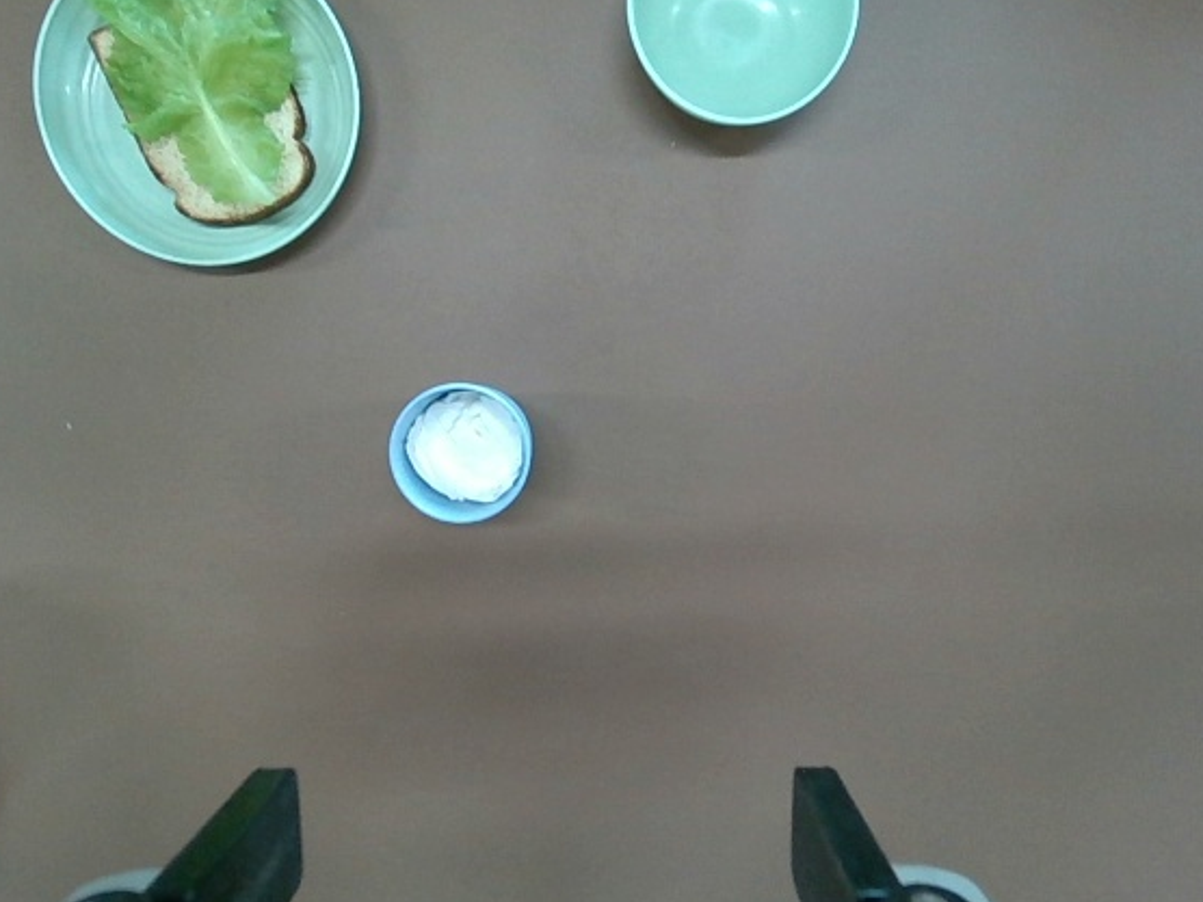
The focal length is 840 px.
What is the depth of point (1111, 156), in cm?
54.6
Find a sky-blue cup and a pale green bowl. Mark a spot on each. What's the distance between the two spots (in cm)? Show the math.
Sky-blue cup: at (425, 498), depth ≈ 52.0 cm
Pale green bowl: at (741, 27), depth ≈ 52.0 cm
Gap in the image plane ≈ 35.4 cm
Depth gap = 52.0 - 52.0 = 0.0 cm
Total distance = √(gap in the image plane² + depth gap²) = √(35.4² + 0.0²) = 35.4 cm
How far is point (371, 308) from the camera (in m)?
0.56
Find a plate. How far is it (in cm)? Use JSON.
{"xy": [98, 158], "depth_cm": 53.1}
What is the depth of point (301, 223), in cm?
52.3
